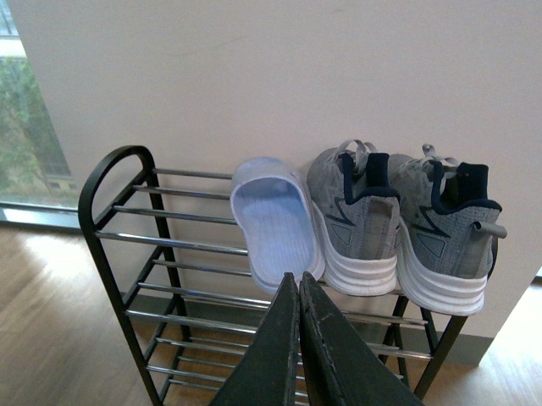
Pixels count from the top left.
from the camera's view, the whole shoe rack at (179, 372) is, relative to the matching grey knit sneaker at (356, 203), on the left.
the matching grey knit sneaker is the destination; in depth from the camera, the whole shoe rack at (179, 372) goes closer
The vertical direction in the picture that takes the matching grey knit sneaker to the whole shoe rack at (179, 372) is down.
